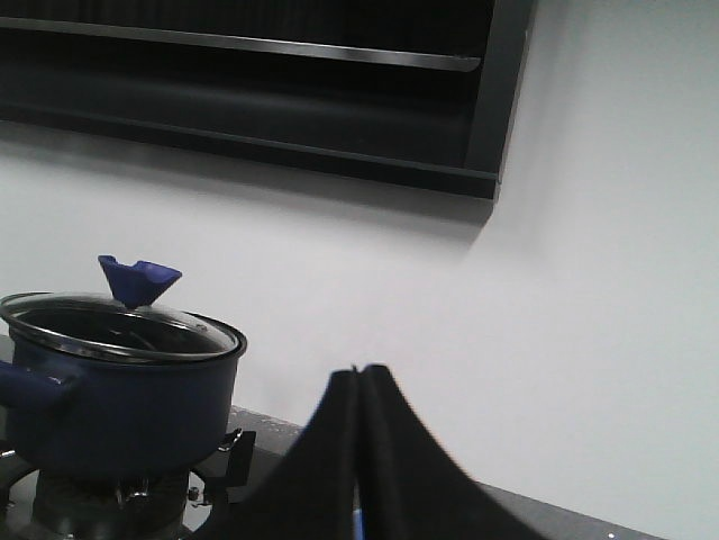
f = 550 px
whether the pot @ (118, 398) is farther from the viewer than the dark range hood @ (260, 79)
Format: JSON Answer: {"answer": false}
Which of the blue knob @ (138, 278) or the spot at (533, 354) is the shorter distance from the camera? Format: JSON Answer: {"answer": "blue knob @ (138, 278)"}
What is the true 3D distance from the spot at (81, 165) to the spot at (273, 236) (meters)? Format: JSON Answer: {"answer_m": 0.32}
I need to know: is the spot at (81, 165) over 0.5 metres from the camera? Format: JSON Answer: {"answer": true}
